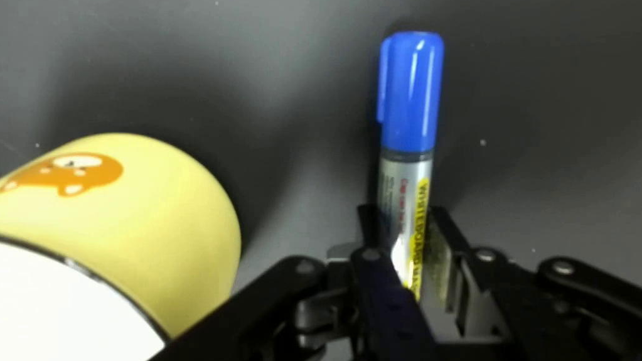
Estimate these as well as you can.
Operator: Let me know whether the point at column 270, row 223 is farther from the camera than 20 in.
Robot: No.
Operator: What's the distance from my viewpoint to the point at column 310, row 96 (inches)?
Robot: Roughly 6.7 in from the viewpoint.
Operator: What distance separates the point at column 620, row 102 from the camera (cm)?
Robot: Estimated at 16.4 cm.
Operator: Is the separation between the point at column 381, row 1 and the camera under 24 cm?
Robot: Yes.
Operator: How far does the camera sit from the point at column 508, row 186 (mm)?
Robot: Depth: 181 mm.
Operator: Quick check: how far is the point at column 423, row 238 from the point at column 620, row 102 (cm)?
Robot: It's about 8.5 cm.
